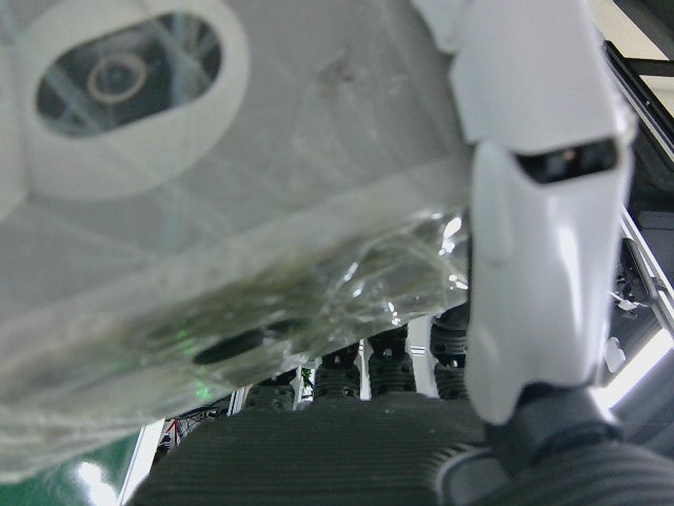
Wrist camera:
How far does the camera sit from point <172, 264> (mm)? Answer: Estimated at 199 mm.
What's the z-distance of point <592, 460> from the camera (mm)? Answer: I'd say 104 mm.
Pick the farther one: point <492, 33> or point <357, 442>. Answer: Point <357, 442>, by depth.
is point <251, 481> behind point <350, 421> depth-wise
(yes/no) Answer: no
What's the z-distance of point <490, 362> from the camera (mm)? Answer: 124 mm, roughly.
